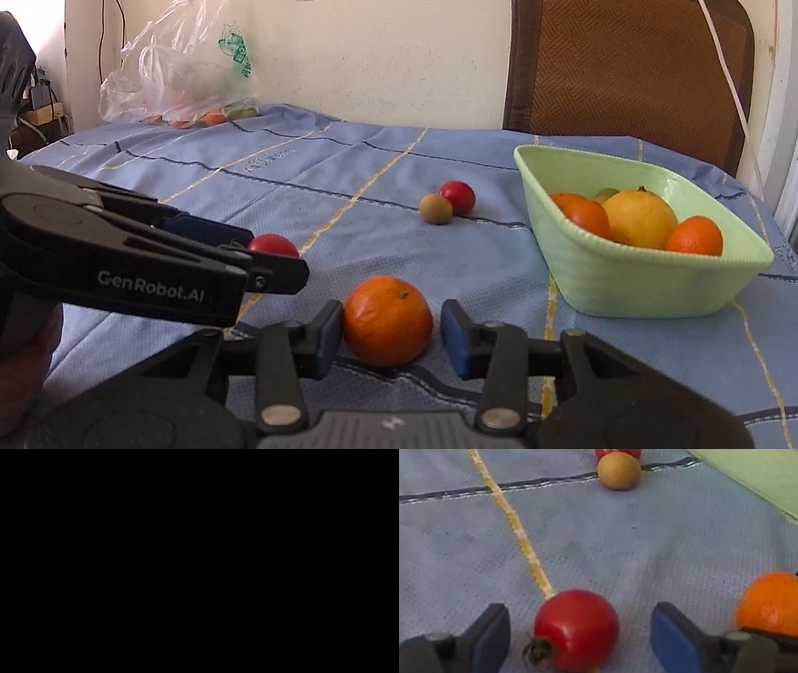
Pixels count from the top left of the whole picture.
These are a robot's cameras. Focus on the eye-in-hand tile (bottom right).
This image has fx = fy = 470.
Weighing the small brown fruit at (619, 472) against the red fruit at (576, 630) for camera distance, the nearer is the red fruit.
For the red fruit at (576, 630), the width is 2.4 cm.
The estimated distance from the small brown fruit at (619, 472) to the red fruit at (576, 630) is 12.9 cm.
